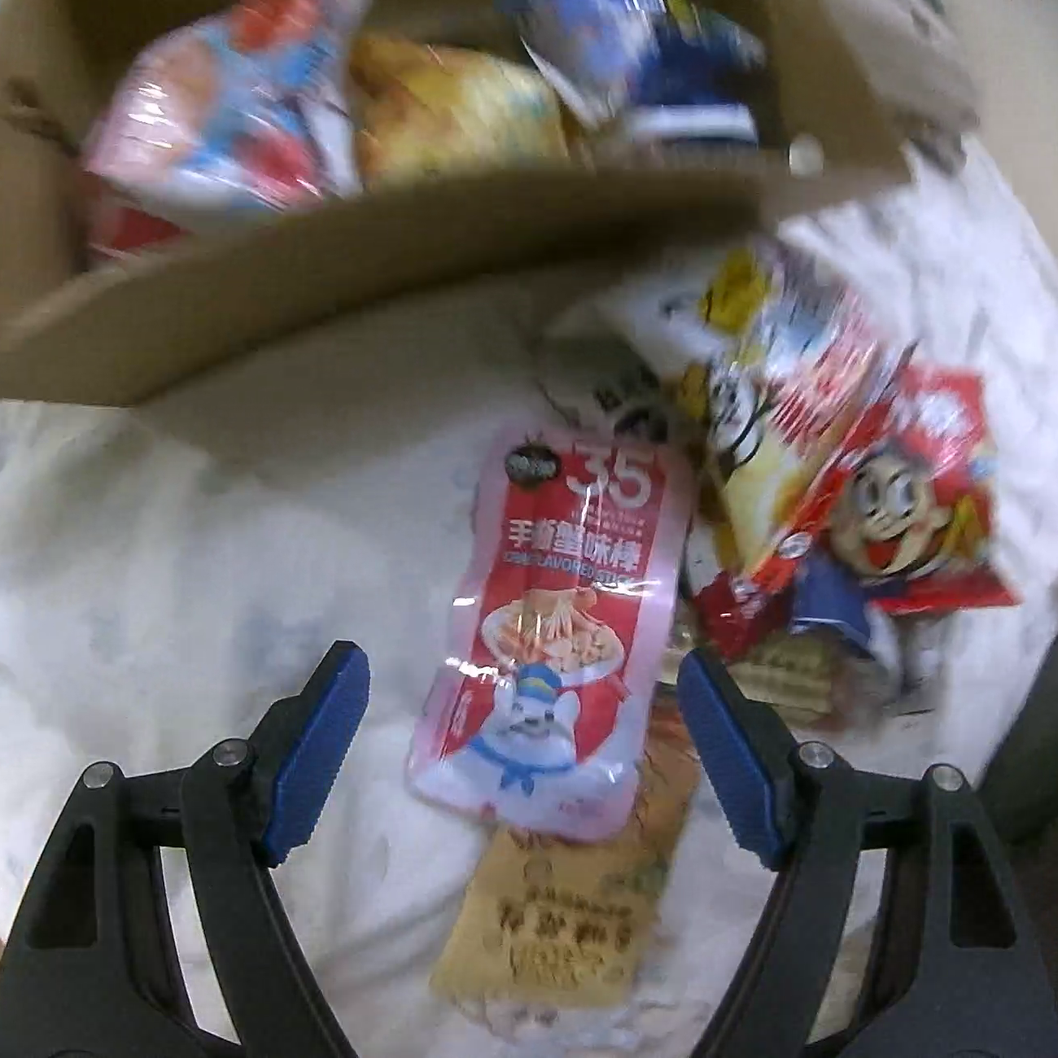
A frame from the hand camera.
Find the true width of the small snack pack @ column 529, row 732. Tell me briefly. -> My estimate is 2.2 inches.
